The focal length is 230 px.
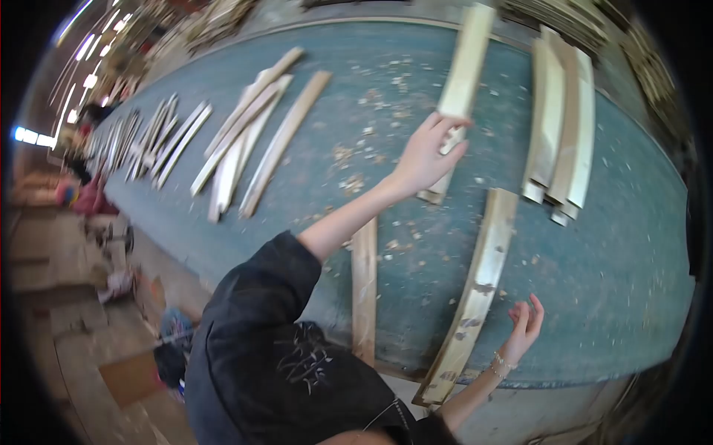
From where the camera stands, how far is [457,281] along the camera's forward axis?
419mm

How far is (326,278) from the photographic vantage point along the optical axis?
1.594ft

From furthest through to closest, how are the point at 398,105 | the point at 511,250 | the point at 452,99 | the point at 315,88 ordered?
1. the point at 315,88
2. the point at 398,105
3. the point at 511,250
4. the point at 452,99

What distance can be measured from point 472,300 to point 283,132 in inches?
21.57

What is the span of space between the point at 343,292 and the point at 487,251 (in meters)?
0.30

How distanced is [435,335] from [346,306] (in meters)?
0.20

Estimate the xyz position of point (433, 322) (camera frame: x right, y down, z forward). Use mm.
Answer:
(159, 204, 424)

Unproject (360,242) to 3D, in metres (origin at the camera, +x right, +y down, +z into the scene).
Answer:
(0.008, 0.034, 0.441)

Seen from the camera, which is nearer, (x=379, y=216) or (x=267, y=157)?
(x=379, y=216)

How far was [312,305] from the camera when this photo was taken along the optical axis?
0.47 m

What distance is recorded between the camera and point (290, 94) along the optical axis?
1.660ft

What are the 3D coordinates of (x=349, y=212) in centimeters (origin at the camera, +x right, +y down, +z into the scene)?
(-0.9, -1.6, 30.2)

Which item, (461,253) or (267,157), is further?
(267,157)

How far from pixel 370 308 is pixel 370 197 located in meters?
0.23

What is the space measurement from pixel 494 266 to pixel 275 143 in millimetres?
543

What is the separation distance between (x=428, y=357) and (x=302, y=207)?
1.405ft

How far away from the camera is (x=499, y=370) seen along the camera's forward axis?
10.02 inches

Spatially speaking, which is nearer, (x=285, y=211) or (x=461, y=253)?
(x=461, y=253)

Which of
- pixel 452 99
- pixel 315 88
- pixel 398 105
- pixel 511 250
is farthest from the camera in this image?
pixel 315 88

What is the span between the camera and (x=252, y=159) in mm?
543

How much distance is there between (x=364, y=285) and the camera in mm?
429

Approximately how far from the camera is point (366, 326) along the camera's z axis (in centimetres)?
41.6

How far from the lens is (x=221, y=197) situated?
0.55 meters
